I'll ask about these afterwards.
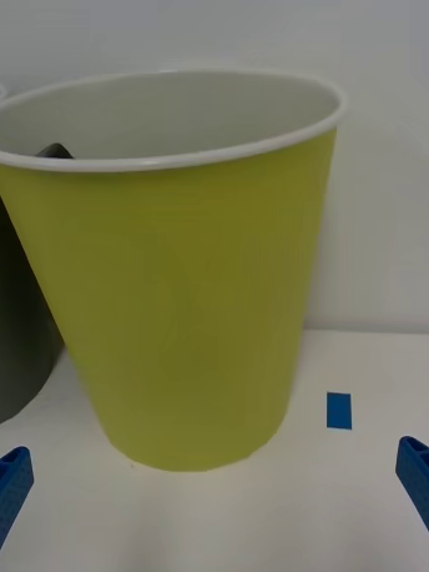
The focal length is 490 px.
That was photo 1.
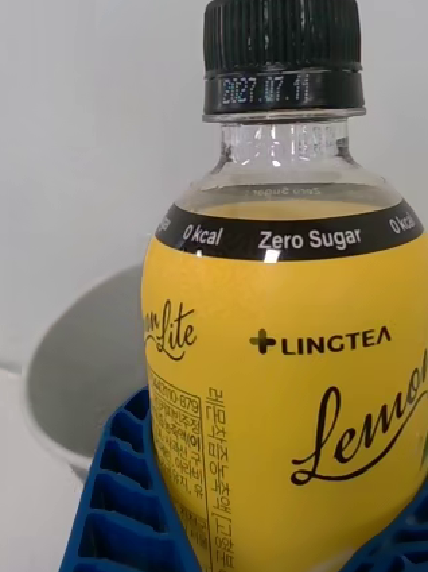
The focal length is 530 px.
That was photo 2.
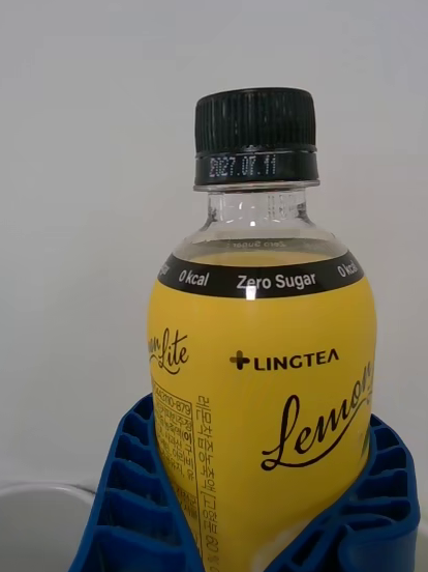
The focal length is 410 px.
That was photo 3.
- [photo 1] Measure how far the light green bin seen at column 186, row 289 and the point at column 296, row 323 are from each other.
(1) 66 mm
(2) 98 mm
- (2) 98 mm
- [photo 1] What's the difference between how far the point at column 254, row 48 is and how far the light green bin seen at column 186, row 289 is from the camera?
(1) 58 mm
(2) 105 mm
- (2) 105 mm
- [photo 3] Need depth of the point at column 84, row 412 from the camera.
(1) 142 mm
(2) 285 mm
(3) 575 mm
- (2) 285 mm
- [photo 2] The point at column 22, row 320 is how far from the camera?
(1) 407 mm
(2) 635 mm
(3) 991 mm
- (2) 635 mm
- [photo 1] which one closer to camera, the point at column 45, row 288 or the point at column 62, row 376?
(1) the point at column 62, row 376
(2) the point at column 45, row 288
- (2) the point at column 45, row 288
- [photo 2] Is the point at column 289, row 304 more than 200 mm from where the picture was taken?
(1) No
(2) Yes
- (1) No
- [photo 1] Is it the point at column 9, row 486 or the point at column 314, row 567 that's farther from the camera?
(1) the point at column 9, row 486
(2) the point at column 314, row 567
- (2) the point at column 314, row 567
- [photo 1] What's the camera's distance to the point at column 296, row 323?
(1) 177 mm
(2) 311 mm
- (2) 311 mm
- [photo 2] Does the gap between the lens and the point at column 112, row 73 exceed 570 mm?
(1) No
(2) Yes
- (1) No
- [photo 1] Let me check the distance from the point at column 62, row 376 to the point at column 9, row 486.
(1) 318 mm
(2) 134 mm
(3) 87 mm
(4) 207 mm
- (1) 318 mm
